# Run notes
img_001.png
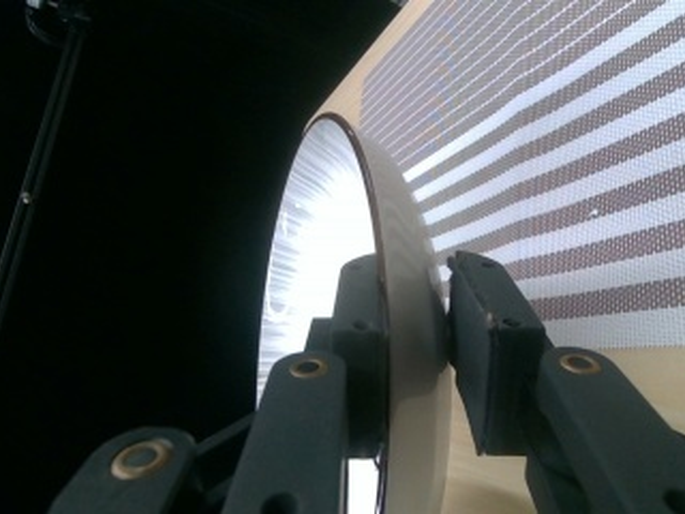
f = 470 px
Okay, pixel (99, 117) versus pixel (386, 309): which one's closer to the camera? pixel (386, 309)
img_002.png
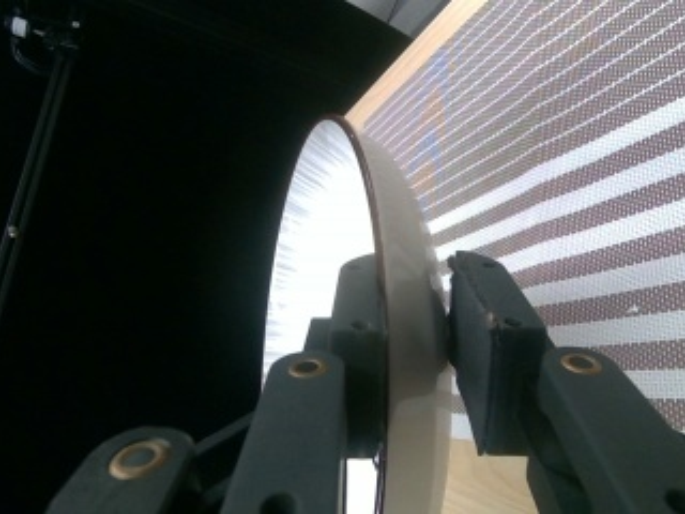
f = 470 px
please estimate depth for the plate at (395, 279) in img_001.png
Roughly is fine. 4in
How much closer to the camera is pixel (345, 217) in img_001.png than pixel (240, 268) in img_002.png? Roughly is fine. 45in
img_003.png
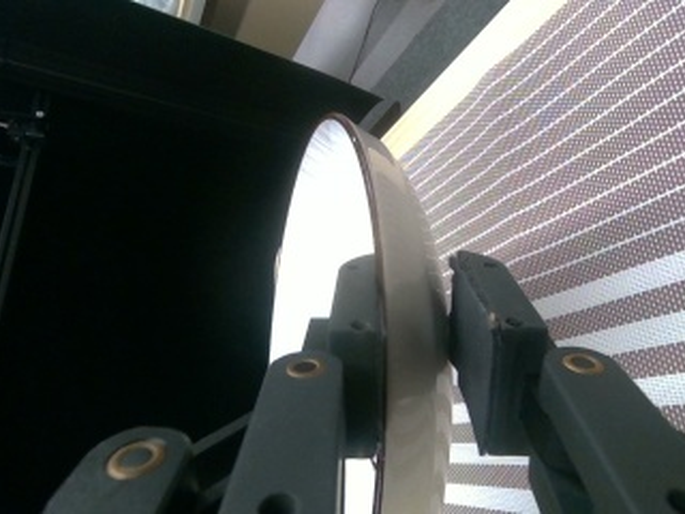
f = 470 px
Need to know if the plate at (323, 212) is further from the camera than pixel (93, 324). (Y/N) N
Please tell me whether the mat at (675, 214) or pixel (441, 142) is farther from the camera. pixel (441, 142)
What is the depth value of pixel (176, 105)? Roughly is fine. 52in
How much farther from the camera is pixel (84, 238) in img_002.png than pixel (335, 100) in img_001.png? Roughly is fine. 24in
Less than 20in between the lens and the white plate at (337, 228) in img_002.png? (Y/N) Y
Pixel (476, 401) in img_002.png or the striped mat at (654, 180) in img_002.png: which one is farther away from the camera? the striped mat at (654, 180) in img_002.png
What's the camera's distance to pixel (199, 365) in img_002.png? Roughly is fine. 49in
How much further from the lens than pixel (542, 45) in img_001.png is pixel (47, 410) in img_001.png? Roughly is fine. 32in
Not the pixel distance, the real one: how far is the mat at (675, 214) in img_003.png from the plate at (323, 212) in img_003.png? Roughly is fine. 6in
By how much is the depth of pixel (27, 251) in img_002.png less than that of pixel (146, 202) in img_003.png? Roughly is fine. 8in
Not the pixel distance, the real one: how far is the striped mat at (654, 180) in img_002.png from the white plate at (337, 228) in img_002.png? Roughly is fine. 6in
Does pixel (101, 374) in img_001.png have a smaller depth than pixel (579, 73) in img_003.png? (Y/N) N
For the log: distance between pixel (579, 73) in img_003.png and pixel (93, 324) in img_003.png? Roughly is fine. 48in
